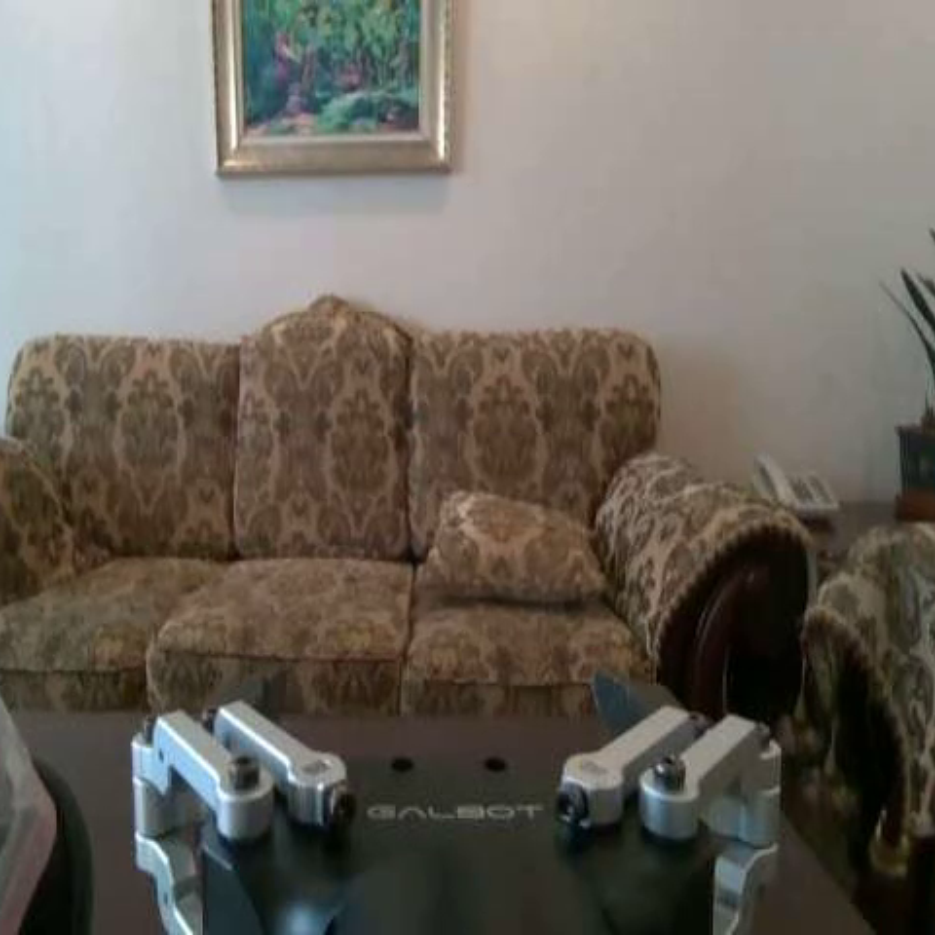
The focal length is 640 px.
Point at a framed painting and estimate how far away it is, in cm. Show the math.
Location: (332, 86)
Edge pixels: (217, 87), (450, 87)
Span in the image = 450 - 217 = 233 px
Actual span: about 78.5 cm
Depth = focal length * actual span / span in the image = 640 * 78.5 / 233 = 215.6 cm
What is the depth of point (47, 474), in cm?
185.6
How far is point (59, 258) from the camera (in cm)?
224.8
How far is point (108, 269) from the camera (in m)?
2.242
